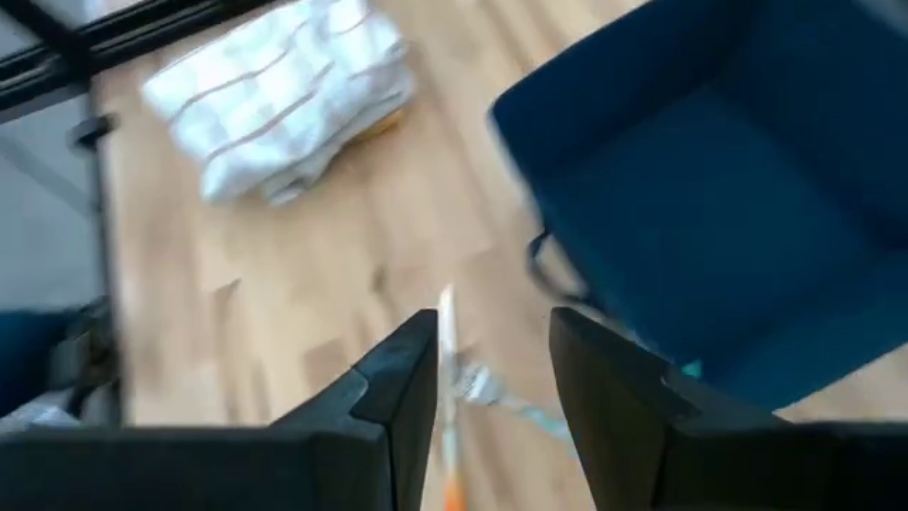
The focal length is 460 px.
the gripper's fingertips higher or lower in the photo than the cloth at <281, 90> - Lower.
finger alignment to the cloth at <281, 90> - Left: 18.5 cm / up: 4.9 cm.
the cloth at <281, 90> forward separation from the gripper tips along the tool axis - 40.3 cm.
